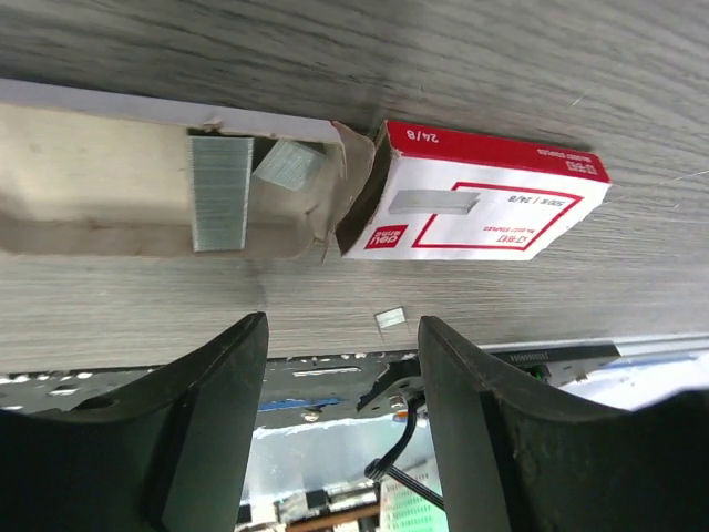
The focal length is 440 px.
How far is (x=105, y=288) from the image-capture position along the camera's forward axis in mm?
127

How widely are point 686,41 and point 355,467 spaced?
1.798 ft

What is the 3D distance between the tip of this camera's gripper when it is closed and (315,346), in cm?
5.5

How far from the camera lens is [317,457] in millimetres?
432

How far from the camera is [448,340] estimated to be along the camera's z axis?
4.52 inches

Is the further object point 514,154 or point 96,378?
point 96,378

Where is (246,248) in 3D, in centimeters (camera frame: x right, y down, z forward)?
(-2.7, -0.6, 11.5)

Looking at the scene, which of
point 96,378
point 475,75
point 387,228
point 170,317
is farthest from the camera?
point 96,378

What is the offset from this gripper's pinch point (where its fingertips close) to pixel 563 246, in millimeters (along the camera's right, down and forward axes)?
(88, -28, 24)

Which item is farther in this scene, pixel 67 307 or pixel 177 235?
pixel 67 307

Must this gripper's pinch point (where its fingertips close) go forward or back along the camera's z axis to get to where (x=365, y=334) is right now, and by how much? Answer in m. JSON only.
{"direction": "forward", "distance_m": 0.052}

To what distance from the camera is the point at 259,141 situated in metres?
0.089

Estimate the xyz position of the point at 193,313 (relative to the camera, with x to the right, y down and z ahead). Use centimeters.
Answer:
(-5.4, 1.5, 15.0)

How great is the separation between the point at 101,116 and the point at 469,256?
0.344 ft

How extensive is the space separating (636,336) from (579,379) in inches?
3.13

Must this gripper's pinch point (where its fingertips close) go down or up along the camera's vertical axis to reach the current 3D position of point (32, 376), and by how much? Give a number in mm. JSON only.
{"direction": "down", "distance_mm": 22}

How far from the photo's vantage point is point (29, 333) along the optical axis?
0.137m

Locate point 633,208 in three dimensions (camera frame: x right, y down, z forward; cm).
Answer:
(10.6, -2.3, 16.0)

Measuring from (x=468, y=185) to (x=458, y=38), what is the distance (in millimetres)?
35

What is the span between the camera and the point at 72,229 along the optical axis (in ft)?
0.330

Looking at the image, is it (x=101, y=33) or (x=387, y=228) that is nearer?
(x=101, y=33)

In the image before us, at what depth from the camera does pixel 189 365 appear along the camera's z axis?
97 millimetres

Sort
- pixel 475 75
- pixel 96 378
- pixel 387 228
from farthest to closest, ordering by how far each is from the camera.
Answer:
pixel 96 378
pixel 387 228
pixel 475 75

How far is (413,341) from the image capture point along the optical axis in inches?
8.89

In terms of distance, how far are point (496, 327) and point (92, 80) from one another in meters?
0.215

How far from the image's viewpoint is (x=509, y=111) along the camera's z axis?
10.5 cm

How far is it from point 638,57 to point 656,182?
0.066 m
